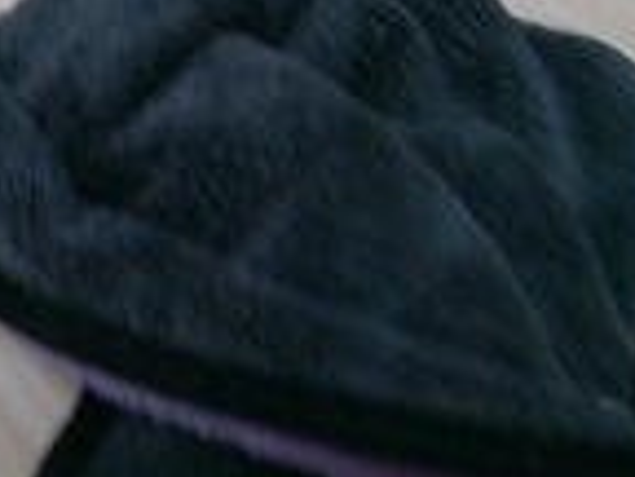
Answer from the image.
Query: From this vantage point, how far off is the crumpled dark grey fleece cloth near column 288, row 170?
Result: 16.2 centimetres
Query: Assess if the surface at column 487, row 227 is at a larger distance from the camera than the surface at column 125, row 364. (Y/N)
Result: Y
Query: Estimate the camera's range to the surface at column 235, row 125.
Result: 16.4 centimetres
